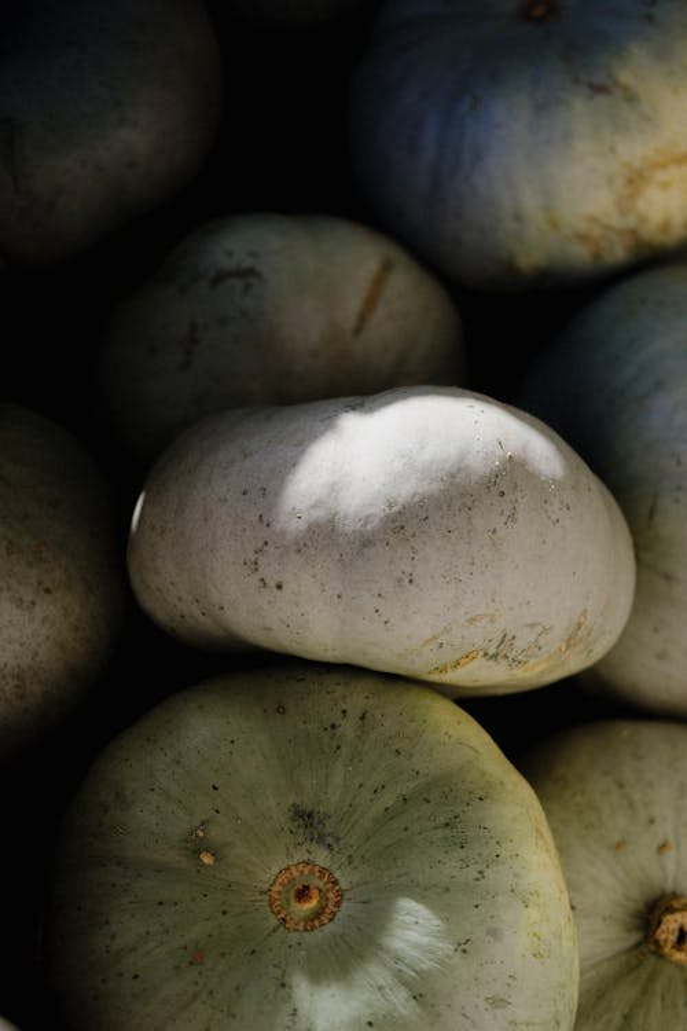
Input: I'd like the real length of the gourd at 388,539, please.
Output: I make the gourd at 388,539 about 24.3 cm.
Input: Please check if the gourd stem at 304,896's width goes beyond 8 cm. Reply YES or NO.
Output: NO.
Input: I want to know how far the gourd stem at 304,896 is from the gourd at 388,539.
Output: Looks like 17.6 cm.
